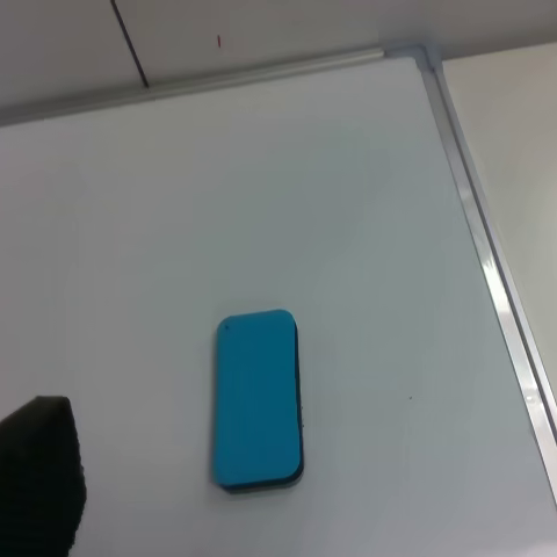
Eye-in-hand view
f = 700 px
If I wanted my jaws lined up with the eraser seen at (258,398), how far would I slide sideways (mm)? 51 mm to the left
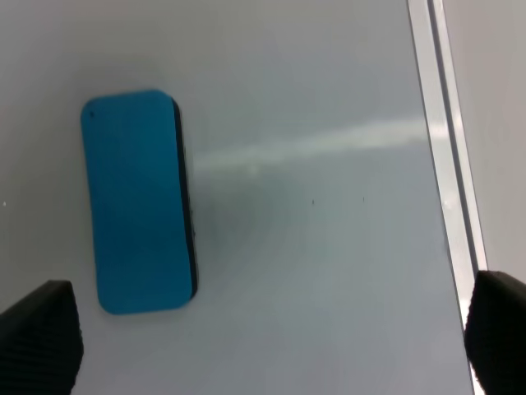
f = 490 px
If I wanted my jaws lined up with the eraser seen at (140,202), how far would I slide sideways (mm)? 67 mm to the left
